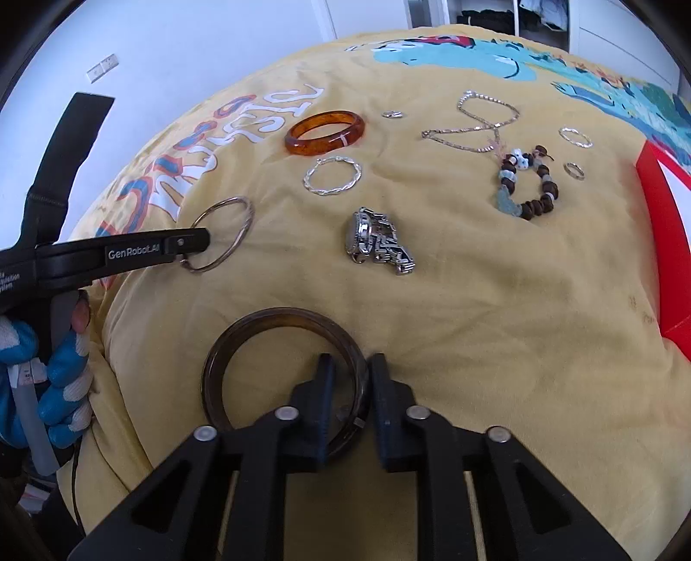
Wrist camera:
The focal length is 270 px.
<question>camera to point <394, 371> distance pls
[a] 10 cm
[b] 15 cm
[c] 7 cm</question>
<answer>a</answer>
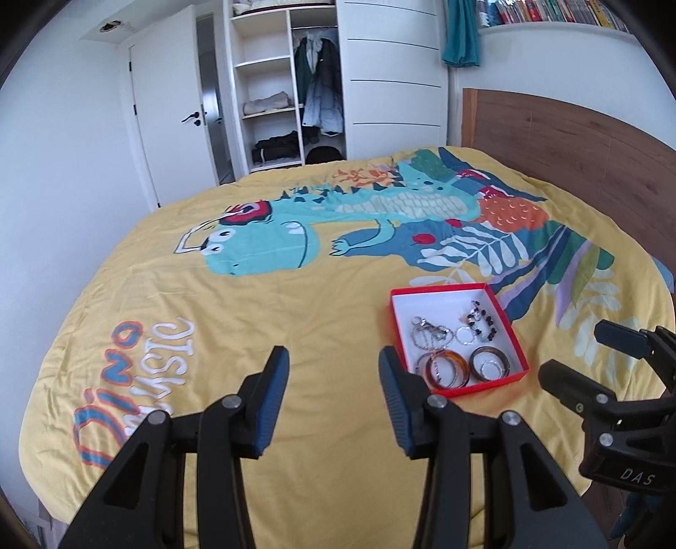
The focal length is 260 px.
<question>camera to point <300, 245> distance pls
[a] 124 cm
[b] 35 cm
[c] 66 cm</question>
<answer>c</answer>
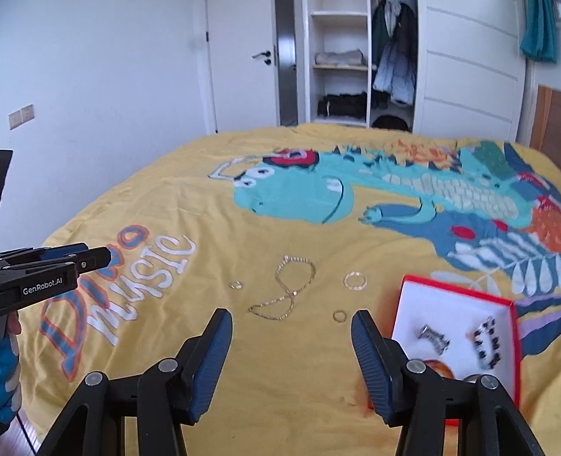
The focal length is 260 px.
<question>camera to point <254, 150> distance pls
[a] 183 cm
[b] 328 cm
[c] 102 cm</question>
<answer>c</answer>
